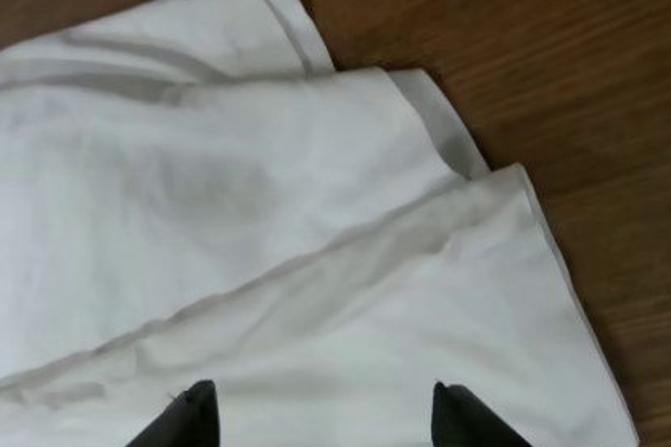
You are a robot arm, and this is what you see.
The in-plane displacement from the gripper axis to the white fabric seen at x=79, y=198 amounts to 4.8 in left and 0.9 in down.
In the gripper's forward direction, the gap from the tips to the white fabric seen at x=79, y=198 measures 6.0 in.
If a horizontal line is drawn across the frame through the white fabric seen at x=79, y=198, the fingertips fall below it.
